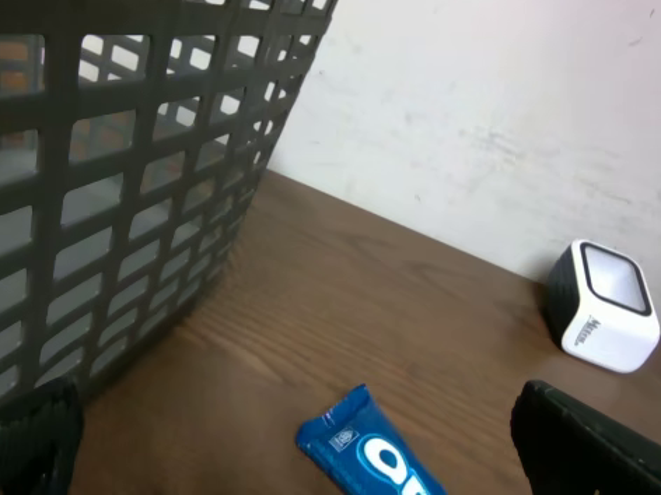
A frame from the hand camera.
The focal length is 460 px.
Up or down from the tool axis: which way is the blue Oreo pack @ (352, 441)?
down
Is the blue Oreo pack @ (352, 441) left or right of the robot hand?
right
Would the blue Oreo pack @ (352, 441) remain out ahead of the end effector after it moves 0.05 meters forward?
yes
